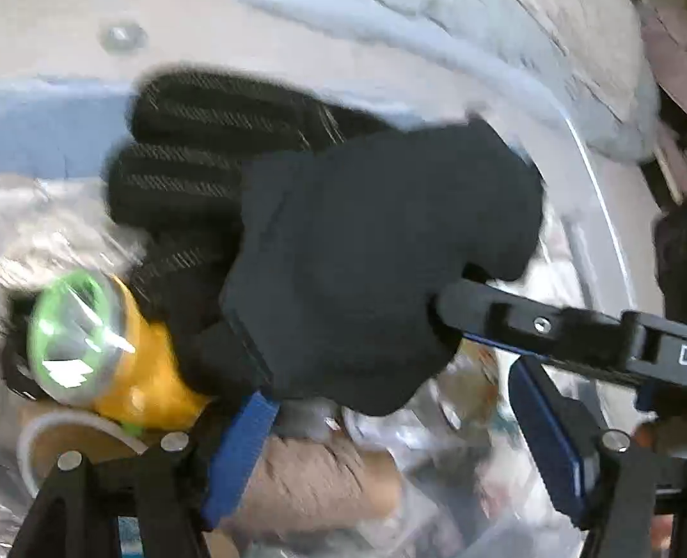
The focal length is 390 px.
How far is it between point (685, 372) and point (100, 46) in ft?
1.557

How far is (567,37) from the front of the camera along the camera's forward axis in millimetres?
626

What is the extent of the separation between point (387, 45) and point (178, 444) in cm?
58.1

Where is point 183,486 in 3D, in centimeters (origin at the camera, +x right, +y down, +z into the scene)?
(-3.6, 4.4, 7.2)

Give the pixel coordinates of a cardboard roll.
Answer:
(319, 482)

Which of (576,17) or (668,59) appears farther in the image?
(668,59)

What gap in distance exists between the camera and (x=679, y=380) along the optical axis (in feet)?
0.272

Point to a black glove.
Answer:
[370,258]

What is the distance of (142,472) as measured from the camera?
0.070 meters

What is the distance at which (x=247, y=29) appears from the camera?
1.240ft

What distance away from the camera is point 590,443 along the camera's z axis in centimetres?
6.9

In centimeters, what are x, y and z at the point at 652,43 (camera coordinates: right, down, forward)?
(104.6, -81.9, 85.9)

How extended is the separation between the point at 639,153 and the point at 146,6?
4.176 feet

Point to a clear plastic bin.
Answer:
[588, 184]

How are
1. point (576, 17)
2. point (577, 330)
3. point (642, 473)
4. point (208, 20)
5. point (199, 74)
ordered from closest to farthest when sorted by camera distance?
point (642, 473), point (577, 330), point (199, 74), point (208, 20), point (576, 17)

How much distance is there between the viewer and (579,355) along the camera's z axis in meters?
0.108

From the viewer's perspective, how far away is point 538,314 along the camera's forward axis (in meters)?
0.122

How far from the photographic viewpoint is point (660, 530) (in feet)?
0.350

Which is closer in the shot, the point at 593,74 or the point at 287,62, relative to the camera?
the point at 287,62
